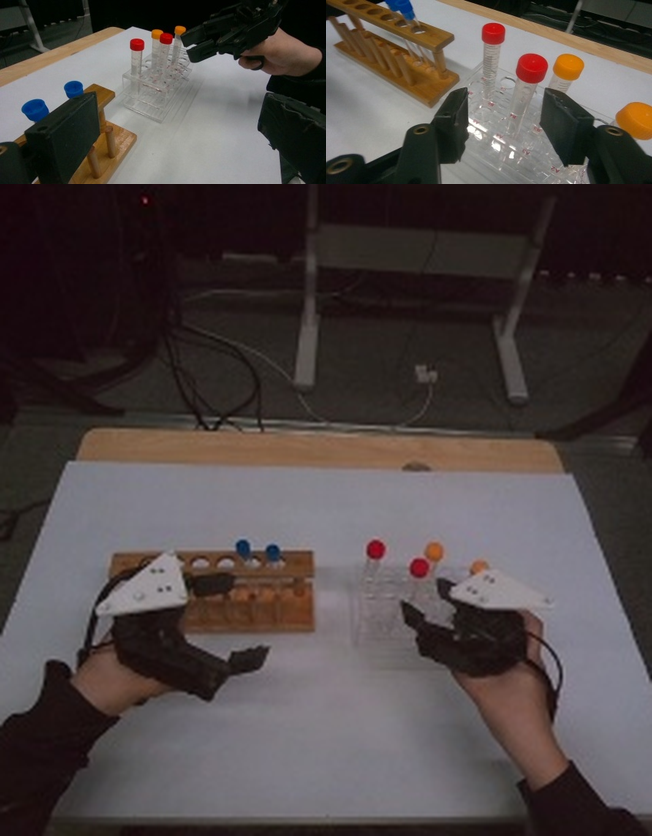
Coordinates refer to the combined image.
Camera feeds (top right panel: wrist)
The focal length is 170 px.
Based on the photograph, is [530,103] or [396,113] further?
[396,113]

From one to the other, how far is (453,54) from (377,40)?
148mm

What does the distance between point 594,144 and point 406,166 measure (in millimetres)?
67

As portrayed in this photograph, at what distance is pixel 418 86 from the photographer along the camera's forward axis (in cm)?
24.6

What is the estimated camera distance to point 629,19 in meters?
1.32

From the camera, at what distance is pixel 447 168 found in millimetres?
186

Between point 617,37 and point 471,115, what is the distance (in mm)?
2017

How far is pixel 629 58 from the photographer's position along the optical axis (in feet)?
1.23

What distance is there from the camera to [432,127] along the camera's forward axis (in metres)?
0.07

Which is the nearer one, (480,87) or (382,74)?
(480,87)

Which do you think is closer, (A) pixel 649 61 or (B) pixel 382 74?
(B) pixel 382 74

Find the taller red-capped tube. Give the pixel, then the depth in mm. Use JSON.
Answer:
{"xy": [491, 58], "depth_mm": 163}

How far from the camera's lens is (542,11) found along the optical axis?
1.94m

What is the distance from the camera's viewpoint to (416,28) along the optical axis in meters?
0.22

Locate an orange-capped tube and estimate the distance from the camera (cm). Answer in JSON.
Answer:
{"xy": [565, 75], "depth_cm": 12.8}

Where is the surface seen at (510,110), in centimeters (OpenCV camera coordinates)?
(2.1, 1.7, 15.7)

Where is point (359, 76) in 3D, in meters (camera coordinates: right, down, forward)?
(-0.215, -0.026, 0.276)

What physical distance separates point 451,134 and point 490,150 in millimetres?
143

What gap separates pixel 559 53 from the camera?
13.51 inches
